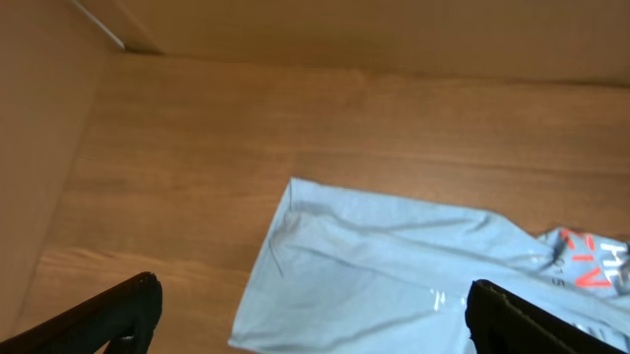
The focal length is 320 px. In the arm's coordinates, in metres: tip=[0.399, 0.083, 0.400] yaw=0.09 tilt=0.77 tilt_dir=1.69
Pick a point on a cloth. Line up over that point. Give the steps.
Cloth: at (372, 259)
Spot straight below the gripper: (324, 284)
Gap right in the picture ≈ 0.075 m
Gap up in the picture ≈ 0.037 m
Picture right, in the arm's axes = (cos(yaw), sin(yaw)) = (cos(0.09), sin(0.09)) = (0.996, 0.090)
Picture up, in the arm's axes = (-sin(yaw), cos(yaw)) = (-0.090, 0.996)
Move = gap right * picture right + gap up * picture up = 0.075 * (0.996, 0.090) + 0.037 * (-0.090, 0.996) = (0.071, 0.044) m
Goal = tip + move = (0.399, 0.083) + (0.071, 0.044) = (0.470, 0.127) m
Distance to move = sqrt(0.071^2 + 0.044^2) = 0.084 m
Lined up to begin with (within 0.02 m)? 0.084 >= 0.02, so no
